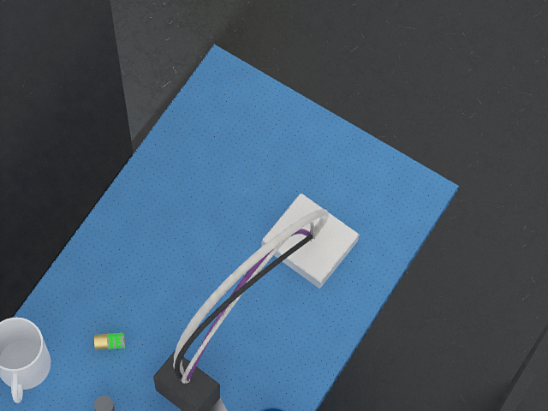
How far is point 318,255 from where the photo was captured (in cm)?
259.5

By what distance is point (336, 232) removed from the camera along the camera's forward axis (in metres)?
2.611

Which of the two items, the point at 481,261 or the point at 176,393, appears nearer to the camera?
the point at 176,393

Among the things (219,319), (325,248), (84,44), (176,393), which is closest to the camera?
(219,319)

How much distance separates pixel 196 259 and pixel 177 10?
4.075 feet

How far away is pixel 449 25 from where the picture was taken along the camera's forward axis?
372.7 centimetres

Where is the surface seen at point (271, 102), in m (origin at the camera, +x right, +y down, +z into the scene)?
(-0.004, -0.186, 2.741)

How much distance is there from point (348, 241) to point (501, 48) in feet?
4.140

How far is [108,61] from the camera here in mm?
3091

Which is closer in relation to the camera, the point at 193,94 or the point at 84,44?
the point at 193,94

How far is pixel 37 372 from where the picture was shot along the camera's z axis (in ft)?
8.136

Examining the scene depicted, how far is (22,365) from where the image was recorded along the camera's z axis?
2543mm

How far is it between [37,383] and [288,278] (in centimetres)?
45.9

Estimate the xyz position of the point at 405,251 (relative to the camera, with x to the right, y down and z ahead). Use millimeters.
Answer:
(228, 79, 2640)

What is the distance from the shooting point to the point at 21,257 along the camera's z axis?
326.4 centimetres

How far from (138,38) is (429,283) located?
0.924 metres

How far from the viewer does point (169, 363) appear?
2.461m
